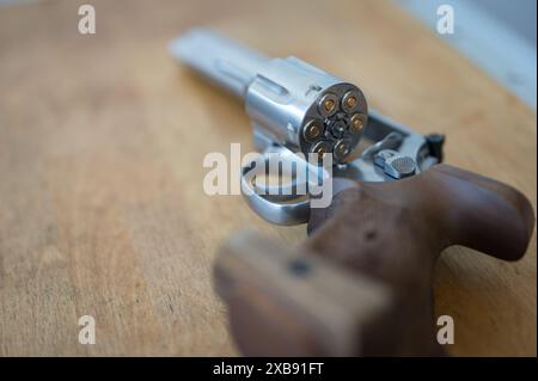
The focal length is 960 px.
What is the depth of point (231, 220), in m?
0.502
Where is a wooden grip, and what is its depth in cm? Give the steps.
Location: (366, 265)
Opposite edges: (232, 323), (524, 198)
Size in pixels = √((524 − 232)² + (323 − 198)²) = 318 px
True size ≈ 12.5 cm
Distance = focal length × true size / size in pixels = 960 × 12.5 / 318 = 37.7 cm
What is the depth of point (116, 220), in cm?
50.6
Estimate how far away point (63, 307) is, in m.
0.455
